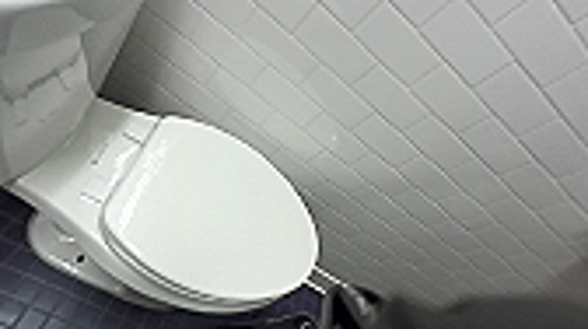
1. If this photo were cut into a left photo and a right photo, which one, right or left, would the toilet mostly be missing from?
Right.
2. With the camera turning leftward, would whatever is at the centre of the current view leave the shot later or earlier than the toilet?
Earlier.
